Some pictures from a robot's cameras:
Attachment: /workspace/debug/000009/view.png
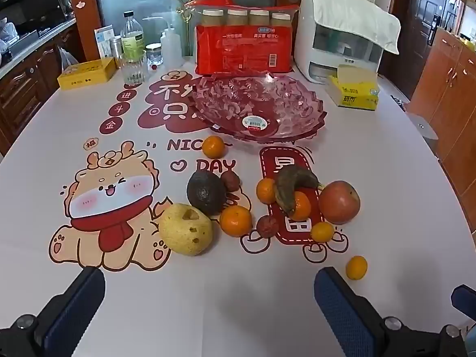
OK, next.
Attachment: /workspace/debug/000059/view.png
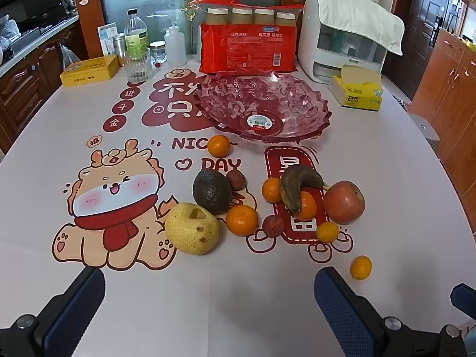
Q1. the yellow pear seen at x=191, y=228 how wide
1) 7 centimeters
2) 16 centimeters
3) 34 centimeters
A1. 1) 7 centimeters

